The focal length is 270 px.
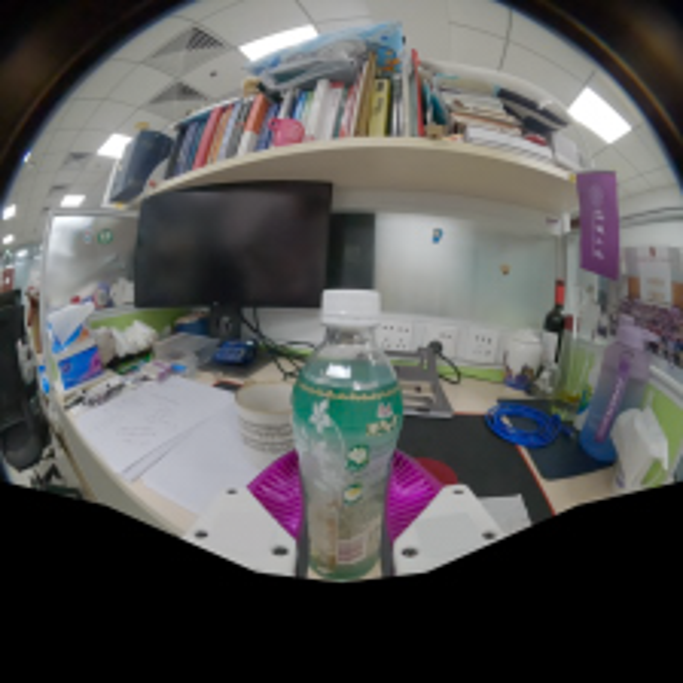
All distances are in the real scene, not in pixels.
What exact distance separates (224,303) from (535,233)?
84.0cm

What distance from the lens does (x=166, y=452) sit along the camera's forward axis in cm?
27.1

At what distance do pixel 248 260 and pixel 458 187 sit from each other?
0.535 metres

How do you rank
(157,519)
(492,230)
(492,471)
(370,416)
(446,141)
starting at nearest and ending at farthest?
(370,416), (157,519), (492,471), (446,141), (492,230)

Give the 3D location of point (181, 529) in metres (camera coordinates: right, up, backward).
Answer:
(-0.157, -0.184, -0.170)

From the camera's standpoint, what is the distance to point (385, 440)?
0.107 m

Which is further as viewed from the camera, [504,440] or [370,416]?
[504,440]

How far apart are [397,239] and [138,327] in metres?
0.714

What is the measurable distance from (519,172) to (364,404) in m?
0.532

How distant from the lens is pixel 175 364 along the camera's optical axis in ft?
1.746

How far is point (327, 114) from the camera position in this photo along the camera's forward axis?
41.5 centimetres

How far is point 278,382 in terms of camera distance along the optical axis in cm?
32.9

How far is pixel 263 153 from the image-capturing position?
1.373 feet

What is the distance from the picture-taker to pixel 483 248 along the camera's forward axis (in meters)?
0.587

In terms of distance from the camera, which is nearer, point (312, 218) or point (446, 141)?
point (446, 141)

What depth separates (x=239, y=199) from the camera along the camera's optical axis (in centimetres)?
55.2

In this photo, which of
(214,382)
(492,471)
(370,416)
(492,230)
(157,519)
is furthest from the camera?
(492,230)

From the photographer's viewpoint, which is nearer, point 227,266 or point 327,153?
point 327,153

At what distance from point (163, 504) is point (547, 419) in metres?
0.607

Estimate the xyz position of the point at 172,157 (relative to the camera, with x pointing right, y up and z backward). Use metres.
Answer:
(-0.532, 0.575, -0.541)

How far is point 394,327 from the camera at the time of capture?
25.59 inches

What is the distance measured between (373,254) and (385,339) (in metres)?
0.221

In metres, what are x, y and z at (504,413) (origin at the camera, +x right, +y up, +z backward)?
(0.306, -0.137, -0.422)
